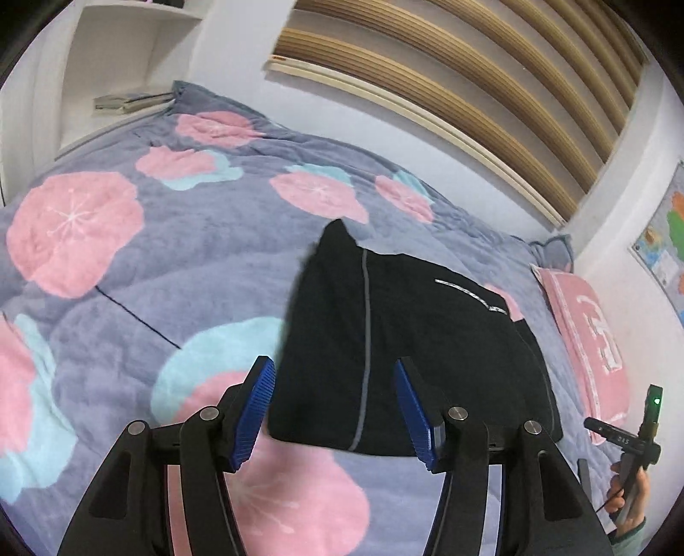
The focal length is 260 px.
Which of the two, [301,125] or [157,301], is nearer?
[157,301]

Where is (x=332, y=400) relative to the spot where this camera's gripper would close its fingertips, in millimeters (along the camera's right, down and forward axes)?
(-3, 70, 110)

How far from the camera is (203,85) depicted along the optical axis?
2.100 feet

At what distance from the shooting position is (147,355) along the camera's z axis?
21.4 centimetres

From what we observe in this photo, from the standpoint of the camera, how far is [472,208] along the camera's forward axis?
945 millimetres

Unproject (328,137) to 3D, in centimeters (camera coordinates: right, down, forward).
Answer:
(-2.3, -53.3, 80.8)

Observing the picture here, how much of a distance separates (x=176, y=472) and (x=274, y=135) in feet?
2.824

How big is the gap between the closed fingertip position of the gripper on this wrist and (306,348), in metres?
0.146

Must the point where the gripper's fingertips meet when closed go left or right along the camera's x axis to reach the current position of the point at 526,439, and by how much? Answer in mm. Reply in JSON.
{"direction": "right", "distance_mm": 57}

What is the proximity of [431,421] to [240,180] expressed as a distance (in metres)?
0.553

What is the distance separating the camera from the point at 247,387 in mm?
86

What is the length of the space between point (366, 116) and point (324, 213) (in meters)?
0.500

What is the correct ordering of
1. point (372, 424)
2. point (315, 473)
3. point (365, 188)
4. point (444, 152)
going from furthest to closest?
point (444, 152)
point (365, 188)
point (372, 424)
point (315, 473)

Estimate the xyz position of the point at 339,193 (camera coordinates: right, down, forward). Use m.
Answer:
(0.009, -0.235, 0.605)

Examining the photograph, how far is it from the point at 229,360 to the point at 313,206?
367mm

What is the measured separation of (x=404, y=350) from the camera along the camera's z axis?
29.1 cm

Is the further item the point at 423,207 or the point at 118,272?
the point at 423,207

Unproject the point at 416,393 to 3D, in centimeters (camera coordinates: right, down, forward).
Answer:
(2.8, 3.6, 8.5)

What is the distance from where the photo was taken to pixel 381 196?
70.7 cm

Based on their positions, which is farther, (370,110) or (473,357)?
(370,110)

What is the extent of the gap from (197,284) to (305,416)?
0.665 ft

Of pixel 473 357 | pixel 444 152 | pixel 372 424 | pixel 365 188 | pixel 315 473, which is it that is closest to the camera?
pixel 315 473

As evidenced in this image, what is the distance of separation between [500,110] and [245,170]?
86.2cm

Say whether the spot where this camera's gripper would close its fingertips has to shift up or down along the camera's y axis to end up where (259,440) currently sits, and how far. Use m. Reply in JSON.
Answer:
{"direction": "down", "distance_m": 0.103}

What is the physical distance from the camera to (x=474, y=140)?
2.372 feet

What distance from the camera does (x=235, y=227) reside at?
1.275 feet

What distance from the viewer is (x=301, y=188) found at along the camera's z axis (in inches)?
21.66
